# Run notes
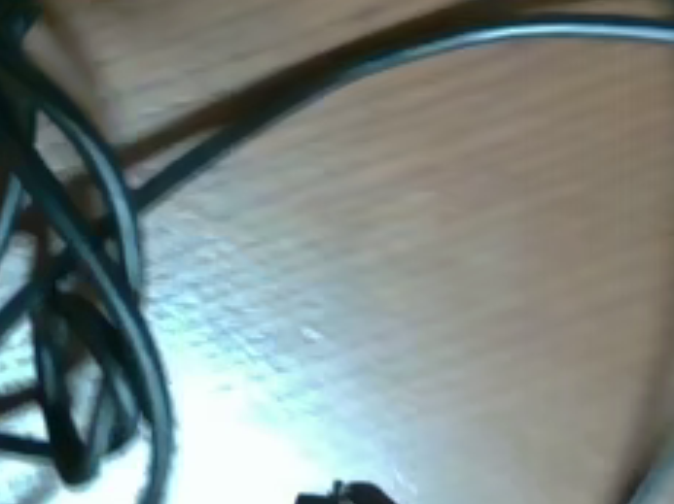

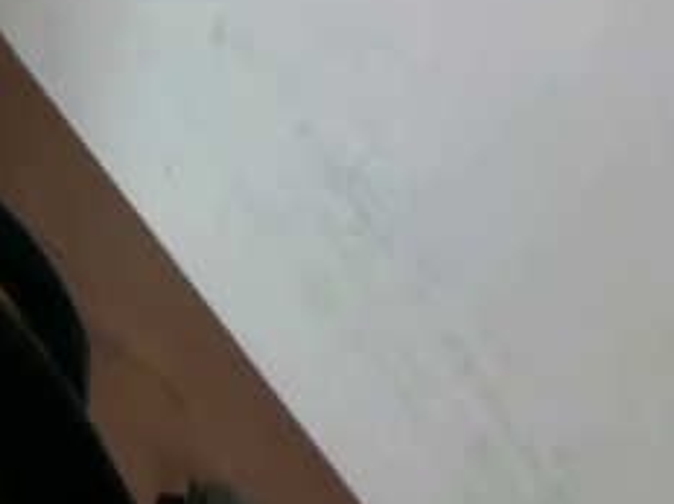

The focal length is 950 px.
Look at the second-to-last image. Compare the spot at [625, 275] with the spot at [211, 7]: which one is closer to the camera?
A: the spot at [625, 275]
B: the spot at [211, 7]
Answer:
B
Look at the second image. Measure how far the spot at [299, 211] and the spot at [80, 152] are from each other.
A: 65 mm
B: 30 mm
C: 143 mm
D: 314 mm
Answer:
C
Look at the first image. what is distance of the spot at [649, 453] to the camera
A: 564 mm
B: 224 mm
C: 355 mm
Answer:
B
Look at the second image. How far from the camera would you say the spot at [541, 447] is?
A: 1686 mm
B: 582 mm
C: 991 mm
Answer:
B
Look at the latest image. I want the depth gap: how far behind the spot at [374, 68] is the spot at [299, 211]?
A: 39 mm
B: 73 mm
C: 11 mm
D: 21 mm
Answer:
B
